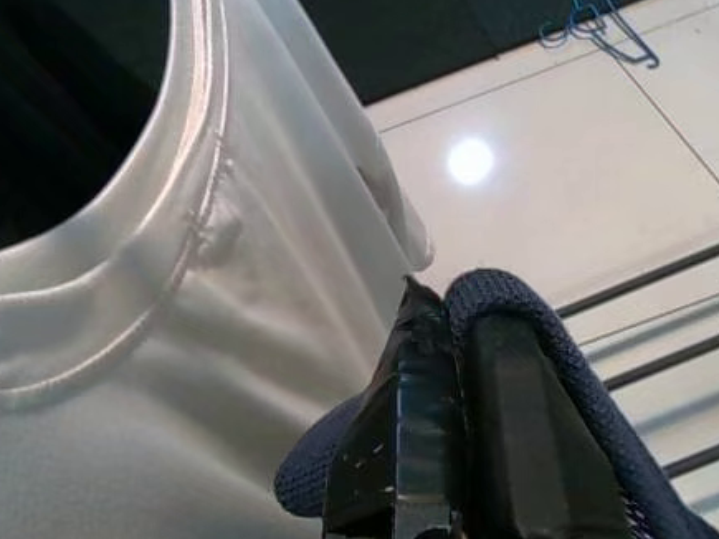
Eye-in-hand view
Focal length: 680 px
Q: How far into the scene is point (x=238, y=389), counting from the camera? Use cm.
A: ~21.3cm
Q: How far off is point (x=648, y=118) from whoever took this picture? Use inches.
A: ~40.3in
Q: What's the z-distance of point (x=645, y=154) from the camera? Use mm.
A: ~993mm
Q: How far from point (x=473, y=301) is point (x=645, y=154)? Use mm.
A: ~1015mm
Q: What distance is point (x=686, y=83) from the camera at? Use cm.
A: ~104.0cm
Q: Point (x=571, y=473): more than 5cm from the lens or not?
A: Yes
